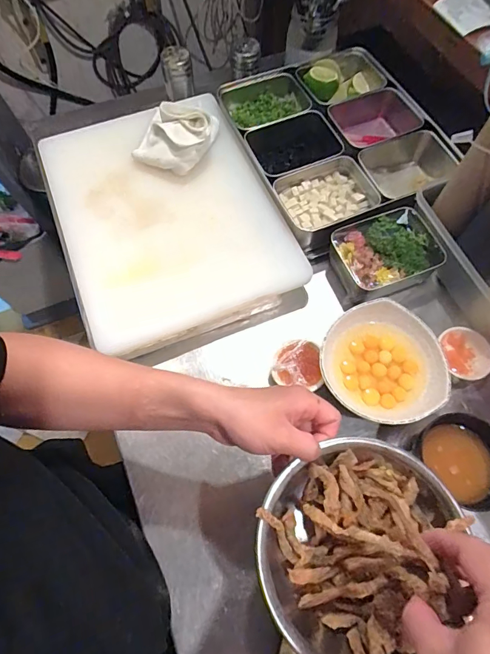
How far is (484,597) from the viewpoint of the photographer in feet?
0.71

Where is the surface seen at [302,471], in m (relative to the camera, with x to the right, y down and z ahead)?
(0.052, 0.129, 0.353)

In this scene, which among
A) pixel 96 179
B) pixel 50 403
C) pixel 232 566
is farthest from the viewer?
pixel 96 179

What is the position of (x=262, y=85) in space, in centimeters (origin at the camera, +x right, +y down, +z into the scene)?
(3.1, -41.5, 67.6)

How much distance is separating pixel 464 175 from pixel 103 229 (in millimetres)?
480

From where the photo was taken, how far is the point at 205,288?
0.53 meters

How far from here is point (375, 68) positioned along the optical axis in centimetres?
69.3

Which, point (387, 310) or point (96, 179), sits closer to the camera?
point (387, 310)

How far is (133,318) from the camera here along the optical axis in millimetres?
522

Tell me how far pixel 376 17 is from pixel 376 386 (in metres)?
0.68

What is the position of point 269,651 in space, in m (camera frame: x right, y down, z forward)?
(0.025, 0.329, 0.399)

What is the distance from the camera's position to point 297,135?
63.7 centimetres

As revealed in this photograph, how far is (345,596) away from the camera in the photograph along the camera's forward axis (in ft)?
1.07

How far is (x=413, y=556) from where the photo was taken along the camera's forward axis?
10.69 inches

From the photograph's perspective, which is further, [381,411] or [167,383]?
[381,411]

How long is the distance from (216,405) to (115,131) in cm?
52.7

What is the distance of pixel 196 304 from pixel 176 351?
0.07 meters

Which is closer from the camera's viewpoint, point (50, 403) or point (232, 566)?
point (50, 403)

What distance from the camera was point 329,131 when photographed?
634 mm

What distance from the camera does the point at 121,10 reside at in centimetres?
99.6

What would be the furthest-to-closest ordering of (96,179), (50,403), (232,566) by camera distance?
(96,179)
(232,566)
(50,403)

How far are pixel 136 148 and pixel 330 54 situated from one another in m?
0.39

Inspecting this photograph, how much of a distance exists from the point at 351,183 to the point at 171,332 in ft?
1.16
